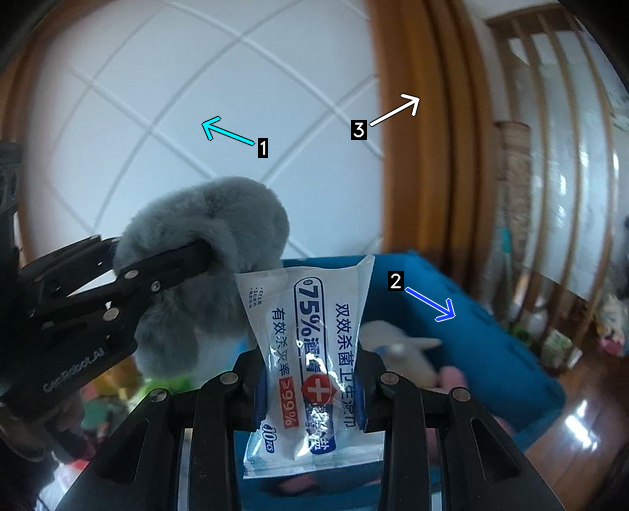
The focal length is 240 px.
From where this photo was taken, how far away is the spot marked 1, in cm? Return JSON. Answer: {"value_cm": 59.9}
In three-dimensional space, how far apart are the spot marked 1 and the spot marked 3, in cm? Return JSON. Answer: {"value_cm": 67.1}
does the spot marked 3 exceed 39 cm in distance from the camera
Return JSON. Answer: {"value": true}
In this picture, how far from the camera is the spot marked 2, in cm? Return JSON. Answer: {"value_cm": 42.4}
